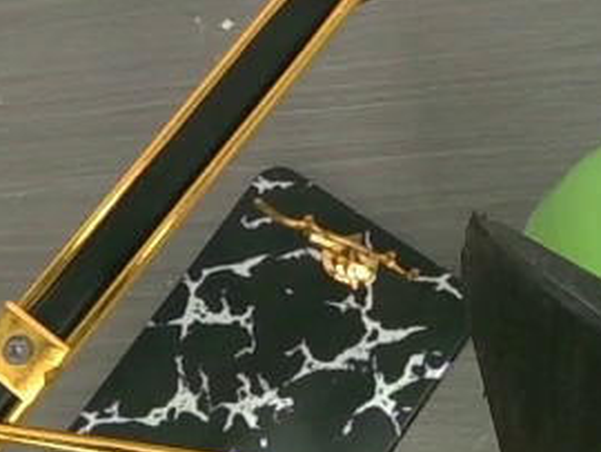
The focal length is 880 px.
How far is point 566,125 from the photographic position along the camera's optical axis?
1.599 feet

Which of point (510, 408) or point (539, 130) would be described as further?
point (539, 130)

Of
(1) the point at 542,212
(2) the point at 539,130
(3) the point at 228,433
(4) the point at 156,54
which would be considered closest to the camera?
(1) the point at 542,212

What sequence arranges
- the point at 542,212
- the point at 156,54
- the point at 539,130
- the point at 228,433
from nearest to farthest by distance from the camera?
the point at 542,212 → the point at 228,433 → the point at 539,130 → the point at 156,54

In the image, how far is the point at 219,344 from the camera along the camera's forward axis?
46.4 cm

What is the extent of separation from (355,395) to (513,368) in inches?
12.91

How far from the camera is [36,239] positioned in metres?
0.513

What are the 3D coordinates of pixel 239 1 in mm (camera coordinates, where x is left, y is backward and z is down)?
(38, -535, -140)

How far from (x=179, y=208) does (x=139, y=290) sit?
29.4 centimetres

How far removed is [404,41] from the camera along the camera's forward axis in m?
0.513

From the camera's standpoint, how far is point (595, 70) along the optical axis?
1.616 feet

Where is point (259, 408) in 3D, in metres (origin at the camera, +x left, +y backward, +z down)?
(0.022, -0.454, 0.091)

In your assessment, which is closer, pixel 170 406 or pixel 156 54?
pixel 170 406

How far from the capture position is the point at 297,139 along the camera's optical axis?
1.662 ft

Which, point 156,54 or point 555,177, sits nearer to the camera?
point 555,177

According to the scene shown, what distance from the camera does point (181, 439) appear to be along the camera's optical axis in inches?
17.91

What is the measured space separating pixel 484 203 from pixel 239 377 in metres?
0.160

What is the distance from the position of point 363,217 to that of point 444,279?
5.2 cm

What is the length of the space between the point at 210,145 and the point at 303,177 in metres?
0.285

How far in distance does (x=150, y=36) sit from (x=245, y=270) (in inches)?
6.65

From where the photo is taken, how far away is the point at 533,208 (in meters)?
0.479

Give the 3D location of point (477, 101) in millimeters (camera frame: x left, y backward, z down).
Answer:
(-99, -497, -71)

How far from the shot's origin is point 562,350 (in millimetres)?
109
